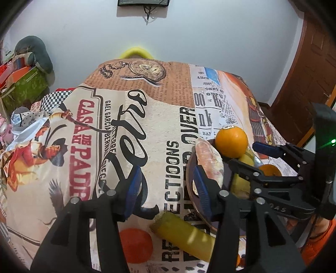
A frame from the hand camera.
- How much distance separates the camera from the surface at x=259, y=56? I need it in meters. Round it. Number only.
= 1.05
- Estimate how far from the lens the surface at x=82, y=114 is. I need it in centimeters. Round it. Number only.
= 23
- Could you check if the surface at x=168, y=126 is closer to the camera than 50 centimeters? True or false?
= True
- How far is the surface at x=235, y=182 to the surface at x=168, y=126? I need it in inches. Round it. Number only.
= 7
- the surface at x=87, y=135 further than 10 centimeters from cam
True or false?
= True
